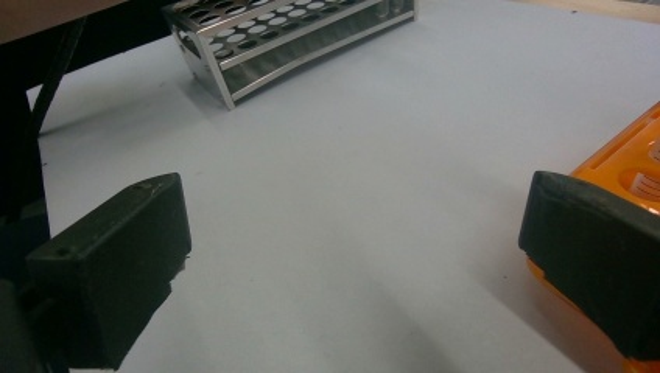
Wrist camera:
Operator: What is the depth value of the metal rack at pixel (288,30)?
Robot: roughly 31.5 cm
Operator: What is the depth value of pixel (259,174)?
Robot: roughly 24.3 cm
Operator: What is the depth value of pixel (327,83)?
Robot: roughly 31.9 cm
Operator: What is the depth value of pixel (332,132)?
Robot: roughly 26.3 cm
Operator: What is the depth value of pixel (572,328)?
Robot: roughly 14.1 cm
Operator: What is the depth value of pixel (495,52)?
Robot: roughly 31.1 cm
